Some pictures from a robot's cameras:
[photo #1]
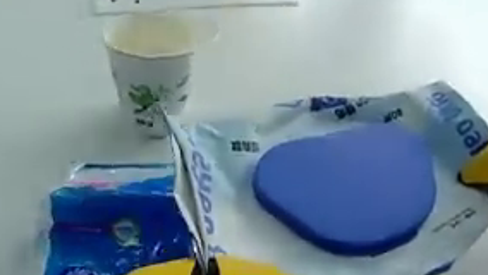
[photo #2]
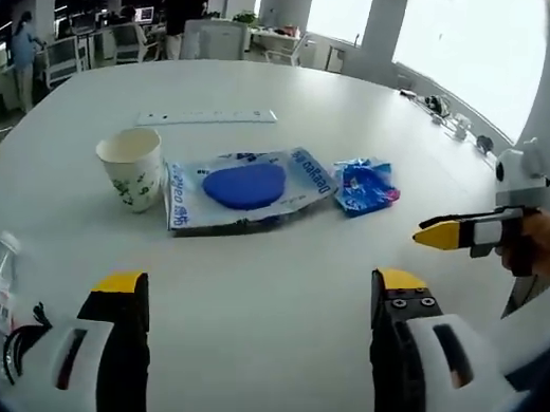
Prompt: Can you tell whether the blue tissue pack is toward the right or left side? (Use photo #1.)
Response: left

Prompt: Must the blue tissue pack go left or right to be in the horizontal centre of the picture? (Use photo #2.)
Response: left

